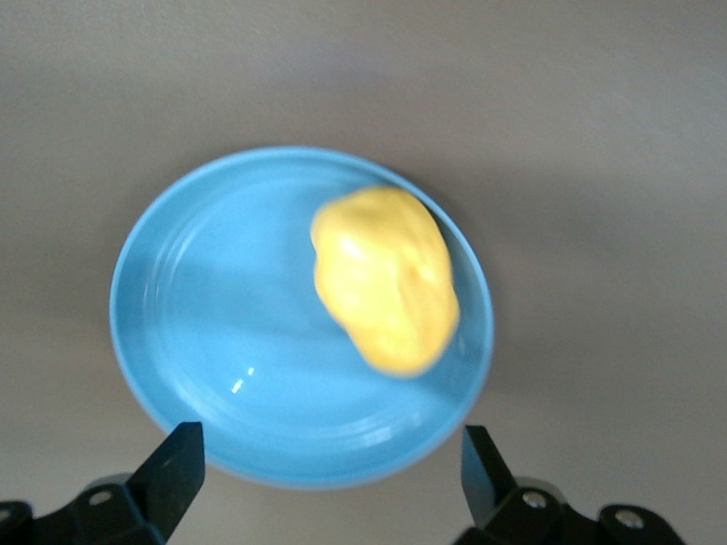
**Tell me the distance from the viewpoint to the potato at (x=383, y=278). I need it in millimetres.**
The camera is 182 millimetres from the potato at (x=383, y=278).

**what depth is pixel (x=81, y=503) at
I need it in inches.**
Somewhere near 4.0 inches.

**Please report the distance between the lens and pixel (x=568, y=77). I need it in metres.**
Looks like 0.207 metres.

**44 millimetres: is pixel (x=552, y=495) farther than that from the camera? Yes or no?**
Yes.

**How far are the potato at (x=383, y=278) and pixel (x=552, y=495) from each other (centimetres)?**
Just about 10.0 centimetres.

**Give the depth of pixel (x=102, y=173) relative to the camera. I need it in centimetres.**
22.6 centimetres.

